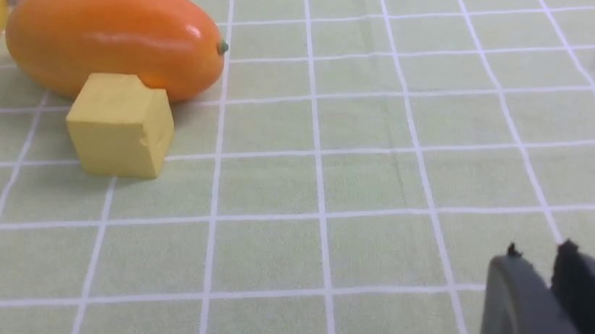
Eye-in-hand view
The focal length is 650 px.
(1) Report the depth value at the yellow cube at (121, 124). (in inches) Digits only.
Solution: 11.2
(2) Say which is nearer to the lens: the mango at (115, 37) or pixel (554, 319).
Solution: pixel (554, 319)
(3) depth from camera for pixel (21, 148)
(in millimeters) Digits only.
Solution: 325
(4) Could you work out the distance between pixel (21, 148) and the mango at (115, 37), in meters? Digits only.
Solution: 0.077
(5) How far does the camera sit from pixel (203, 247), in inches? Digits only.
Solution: 10.9
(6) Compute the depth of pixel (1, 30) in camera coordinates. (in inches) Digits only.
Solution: 15.7
